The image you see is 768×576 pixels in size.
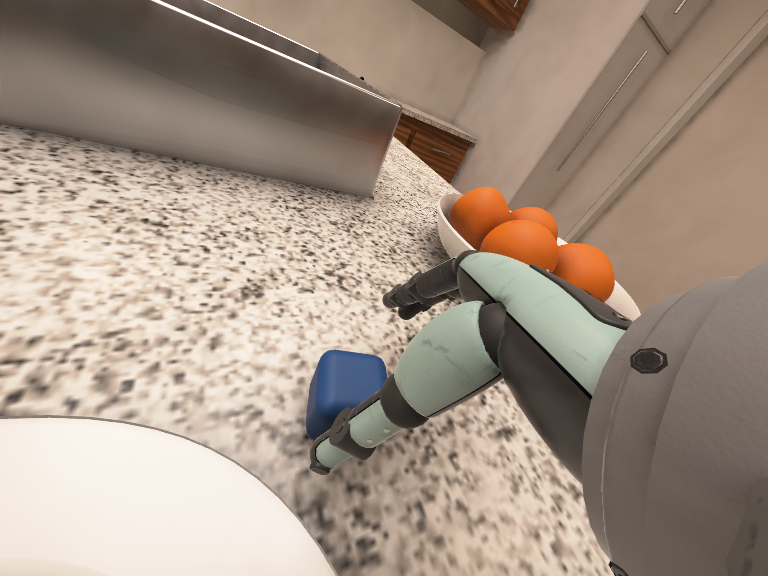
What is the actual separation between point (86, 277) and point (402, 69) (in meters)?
3.212

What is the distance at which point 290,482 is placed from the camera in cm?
12.6

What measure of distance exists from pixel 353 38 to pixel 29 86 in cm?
283.9

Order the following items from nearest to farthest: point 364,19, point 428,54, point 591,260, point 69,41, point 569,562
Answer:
point 569,562 → point 69,41 → point 591,260 → point 364,19 → point 428,54

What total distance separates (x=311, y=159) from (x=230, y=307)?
0.244m

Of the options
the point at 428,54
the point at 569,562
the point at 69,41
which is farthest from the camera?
the point at 428,54

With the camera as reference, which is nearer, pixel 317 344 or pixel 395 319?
pixel 317 344

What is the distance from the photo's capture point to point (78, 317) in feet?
0.476

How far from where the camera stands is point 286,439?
0.455ft

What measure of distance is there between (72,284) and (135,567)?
15.4cm

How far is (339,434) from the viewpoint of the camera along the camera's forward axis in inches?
3.95

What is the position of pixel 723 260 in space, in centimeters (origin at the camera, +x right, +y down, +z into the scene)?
(238.9, -19.4, 191.6)

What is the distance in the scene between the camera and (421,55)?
2.570 m

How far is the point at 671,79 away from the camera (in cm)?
203.0

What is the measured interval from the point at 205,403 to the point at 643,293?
311.0 cm

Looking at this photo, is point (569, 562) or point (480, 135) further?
point (480, 135)

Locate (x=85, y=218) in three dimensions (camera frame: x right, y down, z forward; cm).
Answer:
(-21.4, -5.0, 19.5)

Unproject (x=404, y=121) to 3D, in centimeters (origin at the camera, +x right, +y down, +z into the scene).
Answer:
(18.7, -151.6, 247.9)

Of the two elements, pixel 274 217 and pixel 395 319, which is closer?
pixel 395 319

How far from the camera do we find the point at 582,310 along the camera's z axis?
0.200 ft

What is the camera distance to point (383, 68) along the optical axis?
2.528 metres

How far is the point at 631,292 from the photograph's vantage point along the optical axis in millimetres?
2341

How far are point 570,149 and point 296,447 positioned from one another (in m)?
3.048
